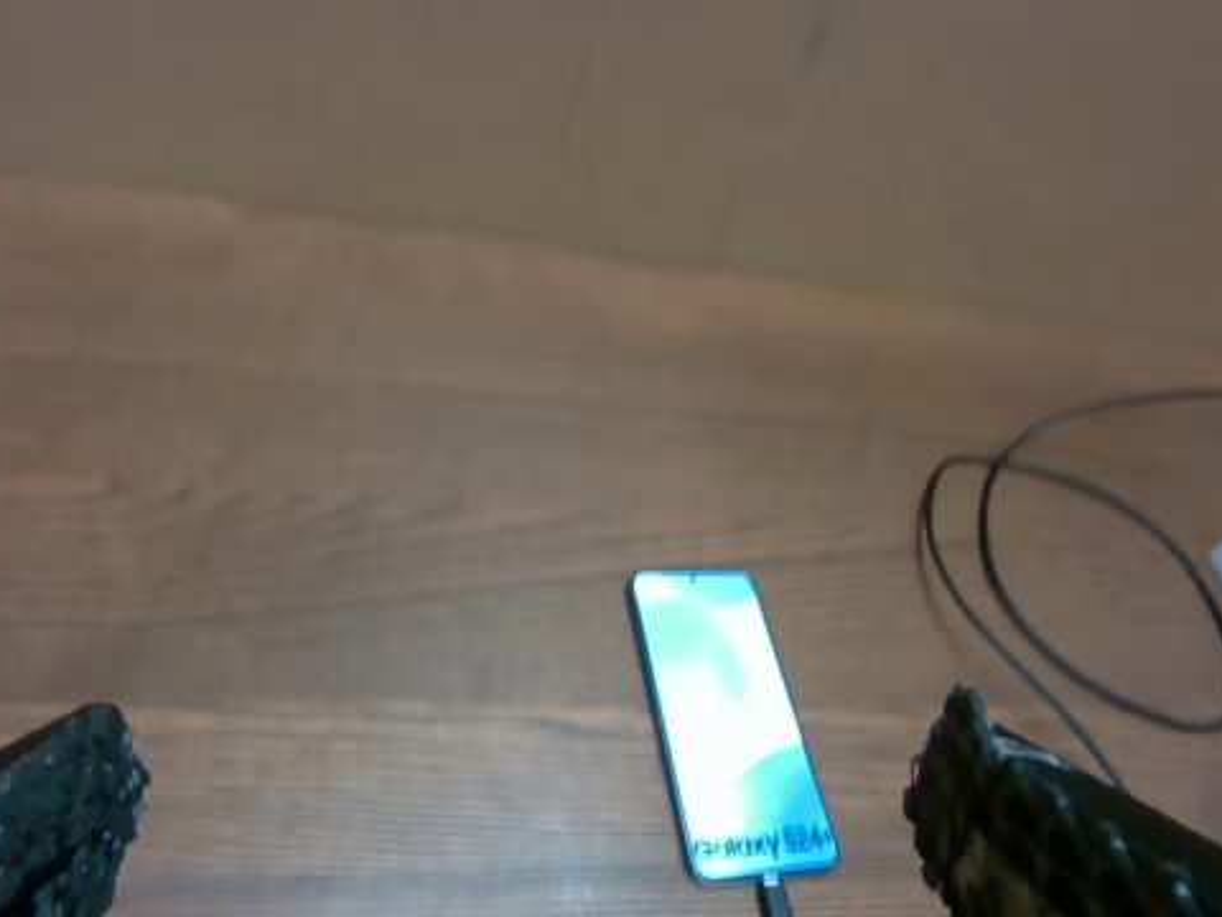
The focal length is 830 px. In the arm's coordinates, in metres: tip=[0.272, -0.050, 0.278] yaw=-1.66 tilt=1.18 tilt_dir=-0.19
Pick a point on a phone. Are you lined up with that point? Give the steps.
Phone: pixel (757, 829)
Spot straight below the gripper: below the image
Offset right in the image ≈ 0.173 m
Offset up in the image ≈ 0.085 m
Image right, in the arm's axes = (cos(yaw), sin(yaw)) = (cos(-1.66), sin(-1.66)) = (-0.089, -0.996)
Image up, in the arm's axes = (-sin(yaw), cos(yaw)) = (0.996, -0.089)
Move = offset right × image right + offset up × image up = 0.173 × (-0.089, -0.996) + 0.085 × (0.996, -0.089) = (0.069, -0.180) m
Goal = tip + move = (0.272, -0.050) + (0.069, -0.180) = (0.341, -0.230) m
Length of the move = √(0.069² + (-0.180)²) = 0.193 m
Lined up (within 0.02 m)? 0.193 ≥ 0.02, so no
